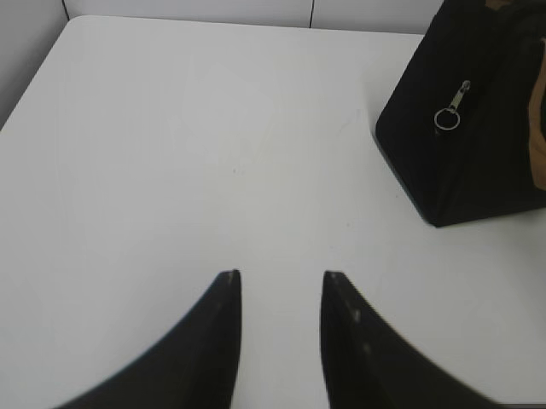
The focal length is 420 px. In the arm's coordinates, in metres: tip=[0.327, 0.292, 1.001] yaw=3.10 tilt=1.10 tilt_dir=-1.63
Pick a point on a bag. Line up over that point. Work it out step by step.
Bag: at (479, 145)
Where the gripper would land: below the image
Error right in the image ≈ 0.171 m
Error up in the image ≈ 0.211 m
Image right, in the arm's axes = (cos(yaw), sin(yaw)) = (cos(3.10), sin(3.10)) = (-0.999, 0.042)
Image up, in the arm's axes = (-sin(yaw), cos(yaw)) = (-0.042, -0.999)
Move = error right × image right + error up × image up = 0.171 × (-0.999, 0.042) + 0.211 × (-0.042, -0.999) = (-0.180, -0.204) m
Goal = tip + move = (0.327, 0.292) + (-0.180, -0.204) = (0.147, 0.088) m
Length of the move = √((-0.180)² + (-0.204)²) = 0.272 m
Already lined up (within 0.02 m)? 0.272 ≥ 0.02, so no
